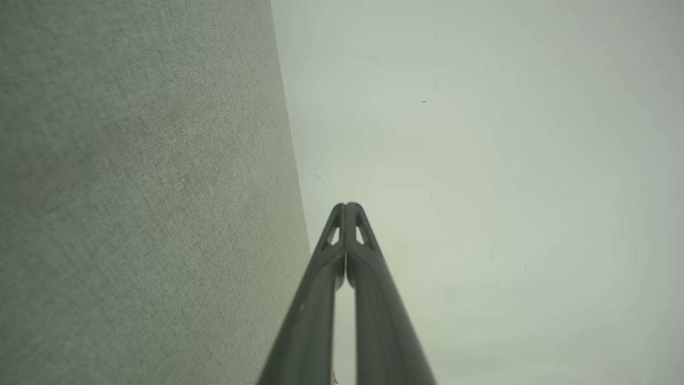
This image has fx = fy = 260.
### Find the distance between point (103, 286) and point (74, 336). Answer in inches.
1.1 inches

### Can you estimate how far point (98, 36) is from point (303, 78) in inches?
15.5 inches

### Distance from point (106, 270) to point (315, 46) in inches?
18.9 inches

### Is point (106, 270) less than 10 inches out from the lens? True or false?
true

### Out of point (315, 46) and point (98, 36), which is closer in?
point (98, 36)

### Check if point (303, 78) is closer to camera than point (103, 286). True or false?
false

### What depth does the camera see point (74, 336) at in inches?
4.8 inches

